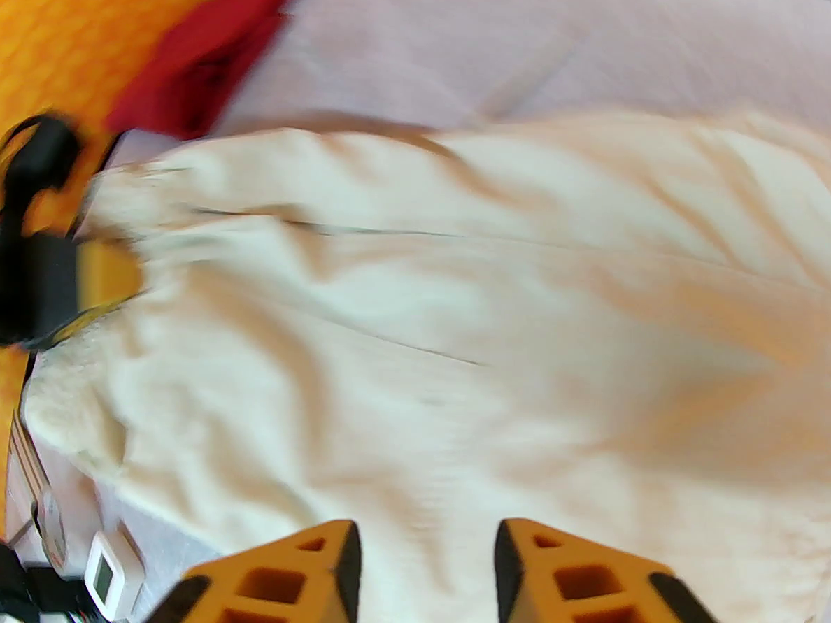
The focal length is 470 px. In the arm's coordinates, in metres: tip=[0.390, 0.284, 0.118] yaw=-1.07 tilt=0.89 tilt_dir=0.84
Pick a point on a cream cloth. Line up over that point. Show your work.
Cream cloth: at (593, 326)
Spot straight below the gripper: (517, 484)
Gap right in the image: about 0.036 m
Gap up in the image: about 0.067 m
Image right, in the arm's axes = (cos(yaw), sin(yaw)) = (cos(-1.07), sin(-1.07)) = (0.480, -0.877)
Image up, in the arm's axes = (-sin(yaw), cos(yaw)) = (0.877, 0.480)
Move = gap right * image right + gap up * image up = 0.036 * (0.480, -0.877) + 0.067 * (0.877, 0.480) = (0.076, 0.001) m
Target = tip + move = (0.390, 0.284) + (0.076, 0.001) = (0.466, 0.285) m
Distance to move = sqrt(0.076^2 + 0.001^2) = 0.076 m
Already lined up (within 0.02 m)? 0.076 >= 0.02, so no
